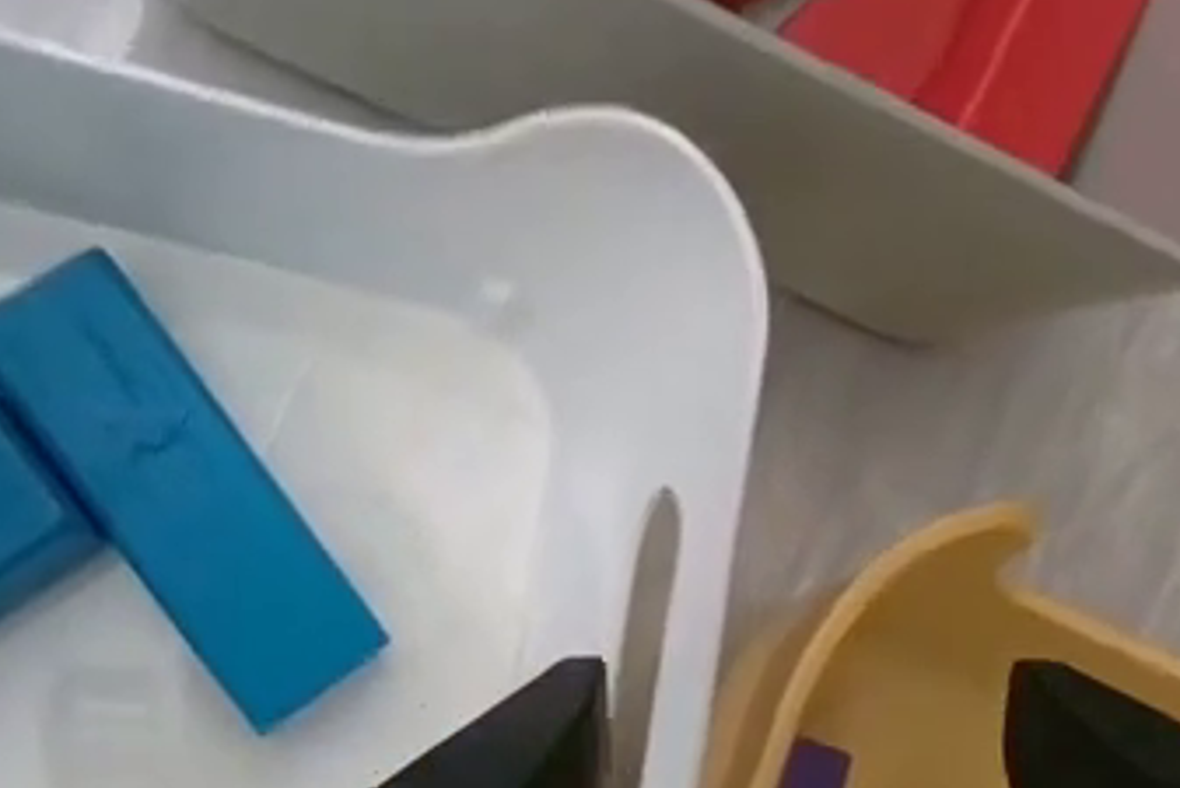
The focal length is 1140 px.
Prompt: Would a rightward swipe starting at the blue block at column 78, row 355, as seen by the camera, head toward the red block at column 1052, row 15?
Response: yes

Prompt: Which side should I shove the red block at column 1052, row 15 from, right or left, so it slides out of the frame across the closer side edge?
Response: left

Prompt: A caption banner slides in from one edge of the photo. From which edge, top or bottom, must it come to cover the red block at column 1052, row 15 before the blue block at column 78, row 355?
Response: top

